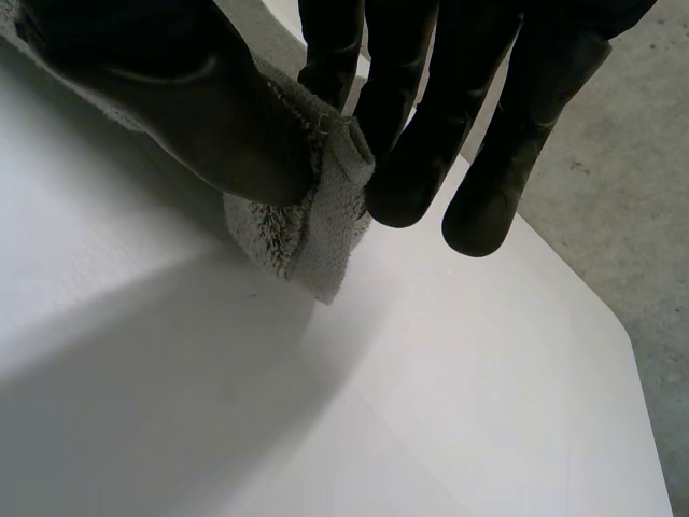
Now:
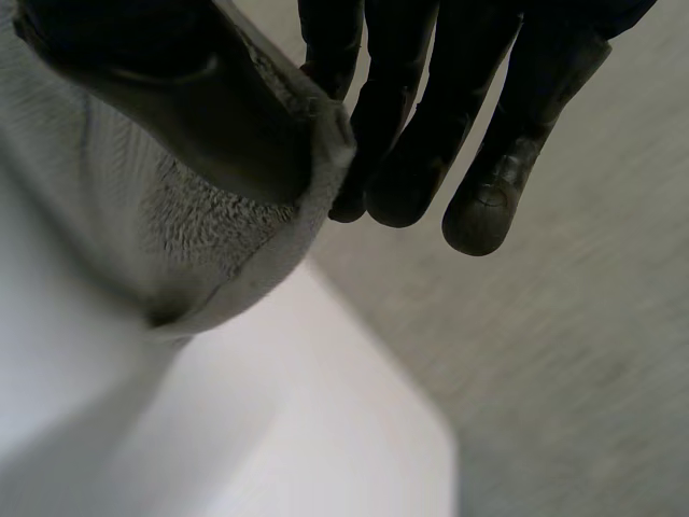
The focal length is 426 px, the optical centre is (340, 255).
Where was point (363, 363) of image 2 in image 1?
[528, 241]
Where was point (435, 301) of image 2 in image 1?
[613, 170]
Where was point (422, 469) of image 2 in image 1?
[607, 348]
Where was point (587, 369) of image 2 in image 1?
out of view
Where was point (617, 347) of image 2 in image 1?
out of view
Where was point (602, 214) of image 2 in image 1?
out of view
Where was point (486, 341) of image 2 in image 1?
[680, 214]
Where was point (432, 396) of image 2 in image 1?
[603, 281]
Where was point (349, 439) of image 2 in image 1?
[536, 308]
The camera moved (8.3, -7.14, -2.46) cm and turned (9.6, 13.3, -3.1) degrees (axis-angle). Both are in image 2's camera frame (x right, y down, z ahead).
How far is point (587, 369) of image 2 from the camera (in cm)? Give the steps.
Same point in image 1: out of view, so can't triangulate
Depth by eye: about 65.3 cm
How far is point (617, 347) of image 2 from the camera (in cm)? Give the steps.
Same point in image 1: out of view, so can't triangulate
Depth by eye: about 63.7 cm
